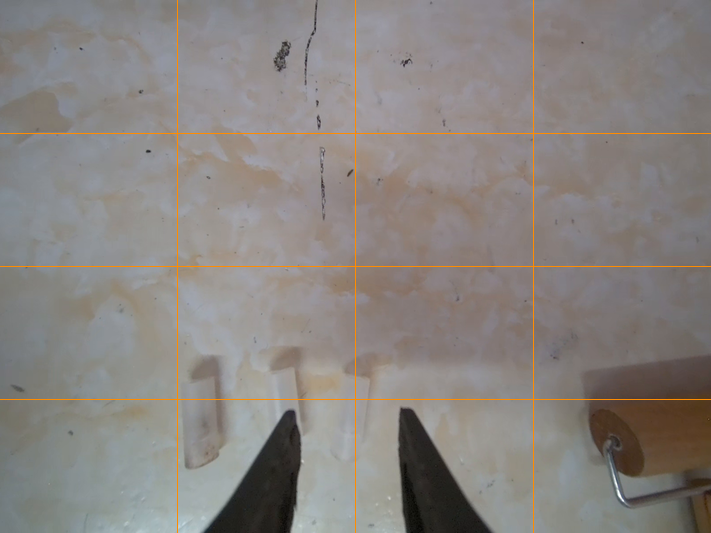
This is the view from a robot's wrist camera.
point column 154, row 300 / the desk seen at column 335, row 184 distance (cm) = 12
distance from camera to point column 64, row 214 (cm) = 16
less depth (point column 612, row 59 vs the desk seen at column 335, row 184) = desk seen at column 335, row 184
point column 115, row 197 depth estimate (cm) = 16
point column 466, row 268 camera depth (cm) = 18
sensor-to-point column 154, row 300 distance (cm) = 16
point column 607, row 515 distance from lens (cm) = 17
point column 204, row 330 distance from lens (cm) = 16
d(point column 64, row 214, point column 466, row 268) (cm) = 23
